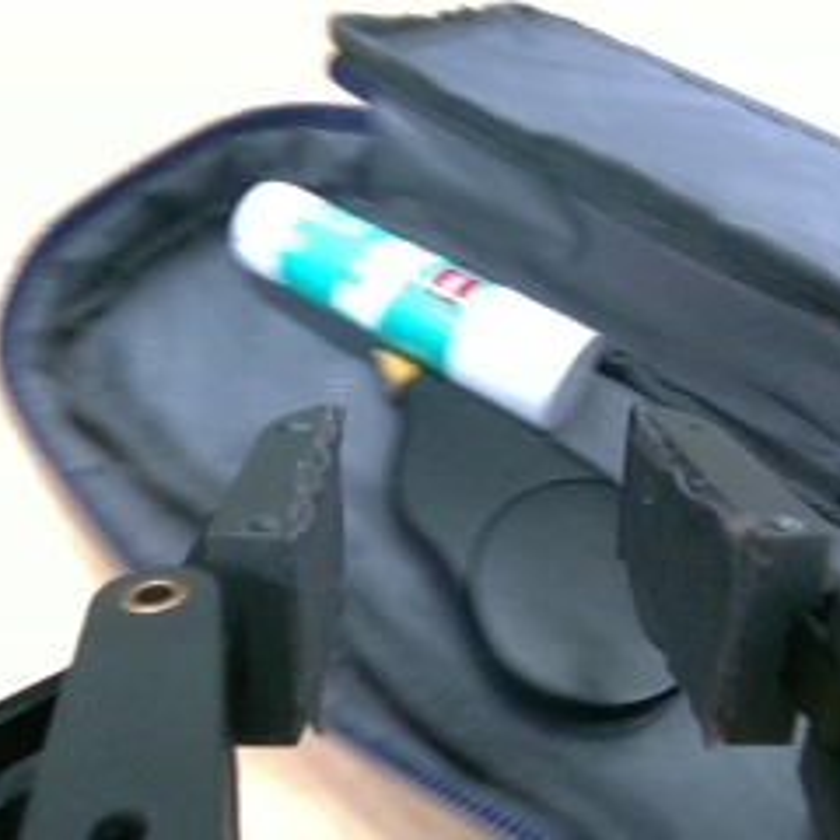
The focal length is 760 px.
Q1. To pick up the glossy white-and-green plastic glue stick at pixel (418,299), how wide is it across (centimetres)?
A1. around 2.4 centimetres

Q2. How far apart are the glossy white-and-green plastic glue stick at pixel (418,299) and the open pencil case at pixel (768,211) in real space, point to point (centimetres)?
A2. around 7.9 centimetres

